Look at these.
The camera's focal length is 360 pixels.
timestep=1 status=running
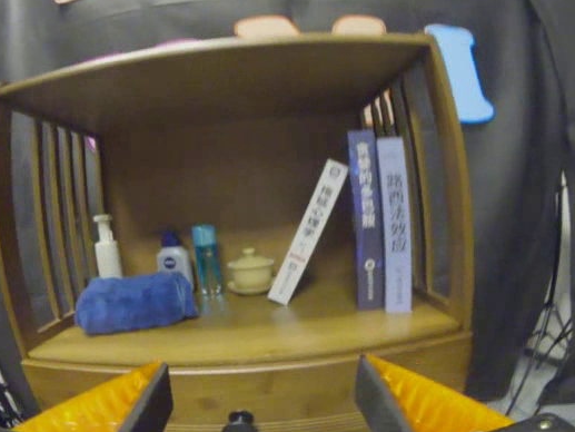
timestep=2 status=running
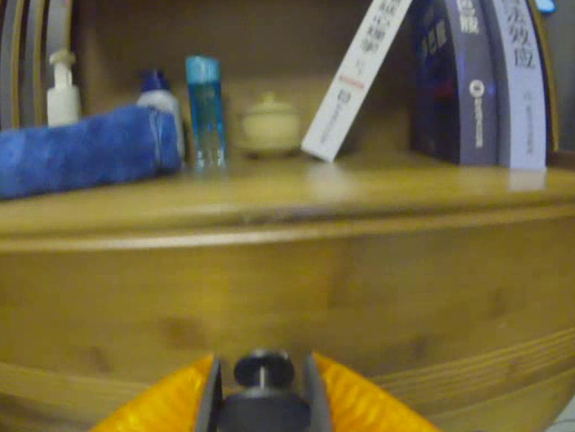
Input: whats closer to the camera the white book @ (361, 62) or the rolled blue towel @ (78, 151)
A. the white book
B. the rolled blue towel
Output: B
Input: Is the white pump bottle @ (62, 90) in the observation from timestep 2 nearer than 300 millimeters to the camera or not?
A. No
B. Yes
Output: A
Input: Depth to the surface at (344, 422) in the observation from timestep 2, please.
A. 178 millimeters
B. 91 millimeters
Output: B
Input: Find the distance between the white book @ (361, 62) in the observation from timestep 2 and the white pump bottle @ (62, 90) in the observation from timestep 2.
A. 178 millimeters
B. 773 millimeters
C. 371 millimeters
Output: C
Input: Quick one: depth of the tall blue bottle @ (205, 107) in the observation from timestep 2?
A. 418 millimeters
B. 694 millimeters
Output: A
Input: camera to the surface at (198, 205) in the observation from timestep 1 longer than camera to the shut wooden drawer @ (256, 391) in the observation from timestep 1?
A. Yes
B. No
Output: A
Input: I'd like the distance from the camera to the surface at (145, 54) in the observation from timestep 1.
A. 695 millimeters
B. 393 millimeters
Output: B
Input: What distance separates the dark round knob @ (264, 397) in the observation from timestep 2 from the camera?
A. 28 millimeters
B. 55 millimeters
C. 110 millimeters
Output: C
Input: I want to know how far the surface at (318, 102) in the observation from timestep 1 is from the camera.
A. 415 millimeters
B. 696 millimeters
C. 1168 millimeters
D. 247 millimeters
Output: B
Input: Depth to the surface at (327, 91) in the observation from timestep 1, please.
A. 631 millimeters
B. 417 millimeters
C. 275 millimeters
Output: A
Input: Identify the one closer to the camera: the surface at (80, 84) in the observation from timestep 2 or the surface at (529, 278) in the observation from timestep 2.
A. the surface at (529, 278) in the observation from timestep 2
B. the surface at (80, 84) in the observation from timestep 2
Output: A
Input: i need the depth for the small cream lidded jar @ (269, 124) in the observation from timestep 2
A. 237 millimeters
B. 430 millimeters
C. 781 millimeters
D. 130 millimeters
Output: B
